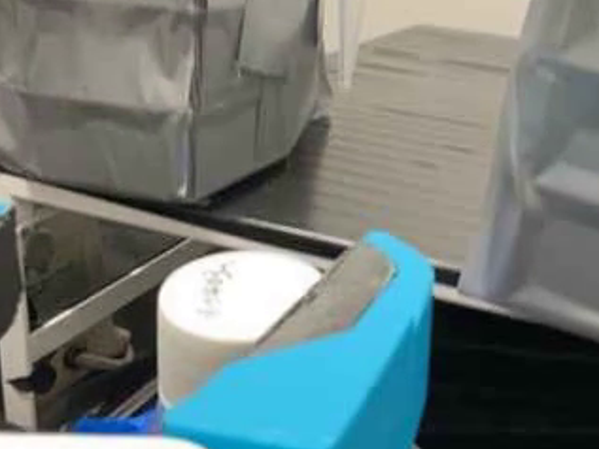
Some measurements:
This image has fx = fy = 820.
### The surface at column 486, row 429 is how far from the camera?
That's 44 centimetres.

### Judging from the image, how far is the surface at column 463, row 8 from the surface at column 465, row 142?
About 49 centimetres, straight-line.

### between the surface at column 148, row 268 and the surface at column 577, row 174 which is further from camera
It's the surface at column 148, row 268.

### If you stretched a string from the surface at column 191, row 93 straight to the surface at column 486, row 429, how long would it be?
Around 25 centimetres.

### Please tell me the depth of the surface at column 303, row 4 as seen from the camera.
Somewhere near 35 centimetres.

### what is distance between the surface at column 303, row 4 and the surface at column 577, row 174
Straight line: 17 centimetres.

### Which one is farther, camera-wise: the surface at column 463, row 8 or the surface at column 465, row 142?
That would be the surface at column 463, row 8.

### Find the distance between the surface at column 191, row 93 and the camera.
30 centimetres or so.

